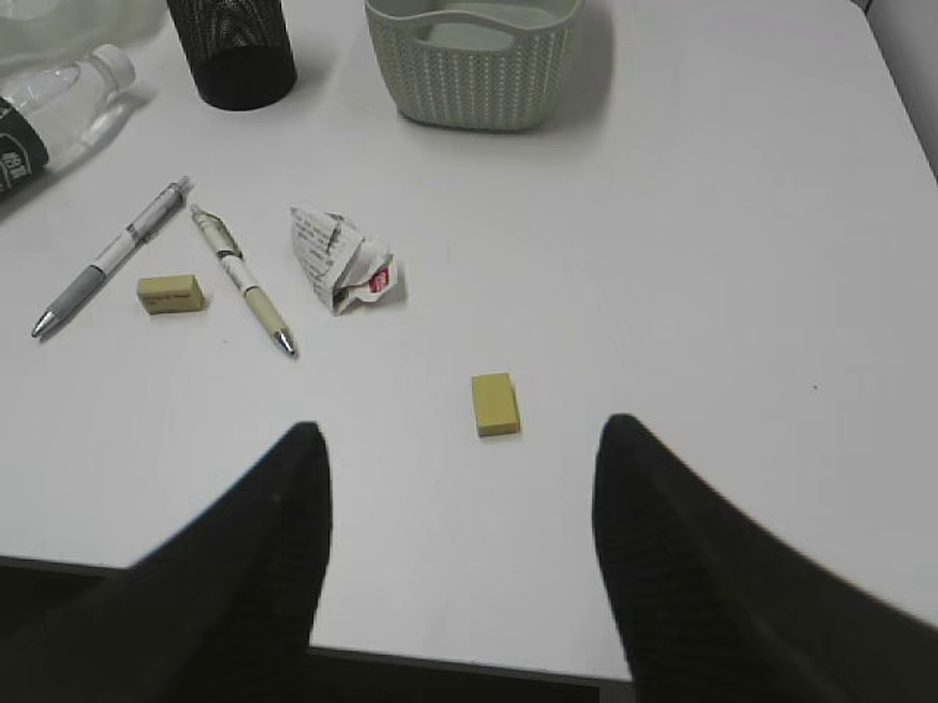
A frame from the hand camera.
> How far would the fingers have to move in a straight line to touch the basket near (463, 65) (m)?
My estimate: 0.408 m.
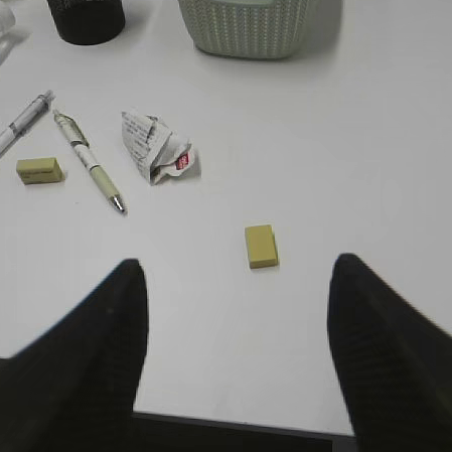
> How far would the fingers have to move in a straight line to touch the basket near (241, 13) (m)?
My estimate: 0.410 m.
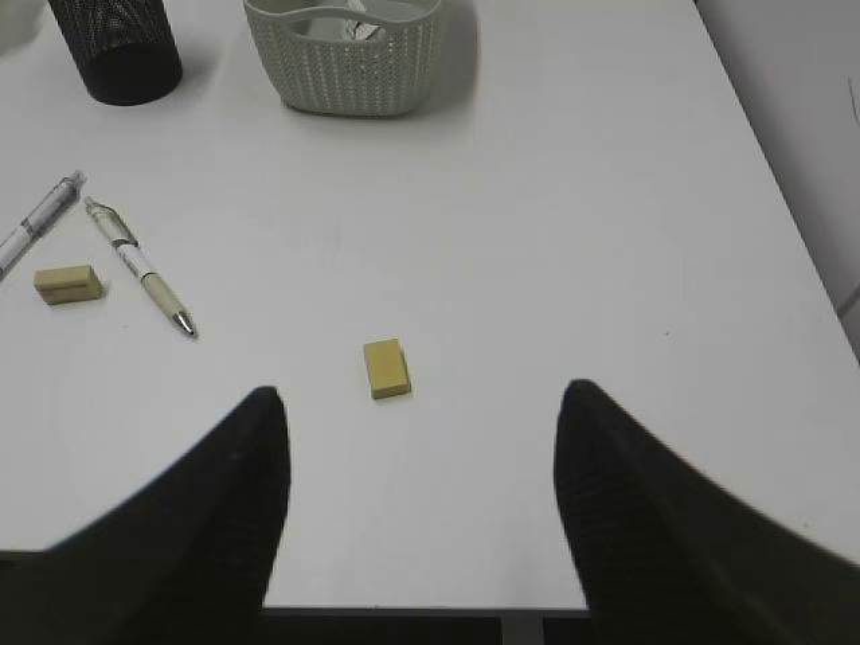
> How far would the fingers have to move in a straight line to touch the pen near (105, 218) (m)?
My estimate: 0.401 m.
